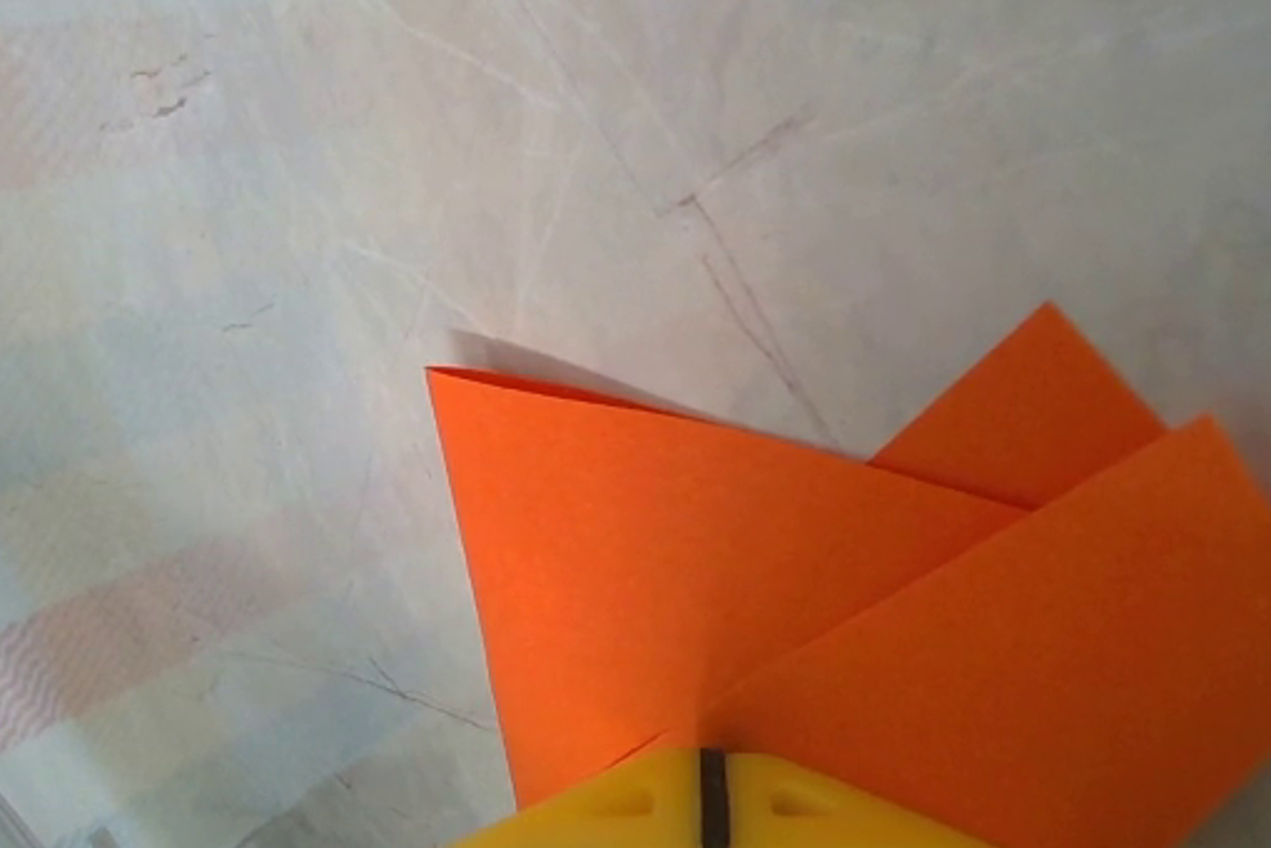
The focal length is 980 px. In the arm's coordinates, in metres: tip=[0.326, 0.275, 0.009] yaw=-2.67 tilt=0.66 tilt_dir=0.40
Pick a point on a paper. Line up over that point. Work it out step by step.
Paper: at (1060, 677)
Spot straight below the gripper: (730, 791)
Error right in the image ≈ 0.029 m
Error up in the image ≈ 0.028 m
Image right, in the arm's axes = (cos(yaw), sin(yaw)) = (cos(-2.67), sin(-2.67)) = (-0.891, -0.454)
Image up, in the arm's axes = (-sin(yaw), cos(yaw)) = (0.454, -0.891)
Move = error right · image right + error up · image up = 0.029 · (-0.891, -0.454) + 0.028 · (0.454, -0.891) = (-0.013, -0.038) m
Target = tip + move = (0.326, 0.275) + (-0.013, -0.038) = (0.313, 0.237) m
Distance to move = √((-0.013)² + (-0.038)²) = 0.040 m
Lined up before the move (within 0.02 m)? 0.040 ≥ 0.02, so no
